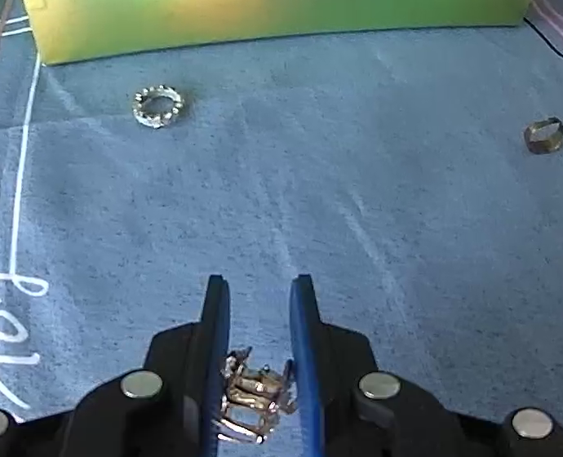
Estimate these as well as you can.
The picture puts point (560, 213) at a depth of 18.5cm.
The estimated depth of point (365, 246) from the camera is 17.4cm.
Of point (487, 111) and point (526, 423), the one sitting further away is point (487, 111).
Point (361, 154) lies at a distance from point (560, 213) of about 8.9cm.
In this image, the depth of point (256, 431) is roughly 11.1cm.
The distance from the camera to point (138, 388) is 7.9cm.
